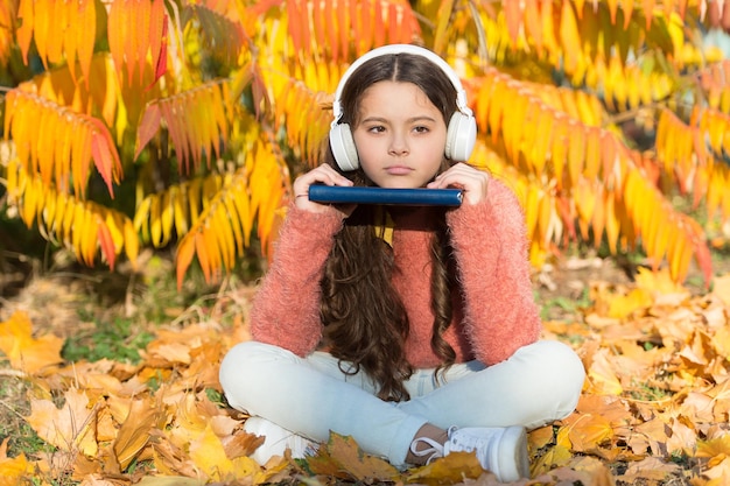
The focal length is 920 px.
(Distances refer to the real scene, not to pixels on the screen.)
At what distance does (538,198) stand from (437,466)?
64.2 inches

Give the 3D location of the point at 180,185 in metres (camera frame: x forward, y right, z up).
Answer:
(3.47, -0.70, 0.22)

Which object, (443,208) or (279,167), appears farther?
(279,167)

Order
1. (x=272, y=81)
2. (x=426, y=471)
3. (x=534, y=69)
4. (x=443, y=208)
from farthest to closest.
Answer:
(x=534, y=69) > (x=272, y=81) > (x=443, y=208) > (x=426, y=471)

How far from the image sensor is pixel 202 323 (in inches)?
142

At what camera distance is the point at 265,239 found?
3.07 meters

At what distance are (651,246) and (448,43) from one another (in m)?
1.09

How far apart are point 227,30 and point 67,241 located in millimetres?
1034

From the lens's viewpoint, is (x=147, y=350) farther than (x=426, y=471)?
Yes

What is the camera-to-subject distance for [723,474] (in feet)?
6.46

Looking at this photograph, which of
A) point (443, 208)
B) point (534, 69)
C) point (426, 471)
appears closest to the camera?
point (426, 471)

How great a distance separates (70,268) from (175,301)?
68 cm

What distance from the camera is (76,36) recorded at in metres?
2.61

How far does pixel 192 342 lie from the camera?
128 inches

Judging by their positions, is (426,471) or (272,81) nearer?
(426,471)

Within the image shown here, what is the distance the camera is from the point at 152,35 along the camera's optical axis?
249cm

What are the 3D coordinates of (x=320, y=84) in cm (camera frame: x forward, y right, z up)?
(316, -15, 54)

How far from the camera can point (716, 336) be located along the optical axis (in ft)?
9.44

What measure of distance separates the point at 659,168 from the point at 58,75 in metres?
2.39

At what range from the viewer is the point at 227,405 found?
2.68 m

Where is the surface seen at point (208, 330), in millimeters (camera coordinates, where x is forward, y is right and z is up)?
(3500, -596, -332)

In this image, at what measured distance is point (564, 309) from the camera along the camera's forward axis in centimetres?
376

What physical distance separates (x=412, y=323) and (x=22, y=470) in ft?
3.46
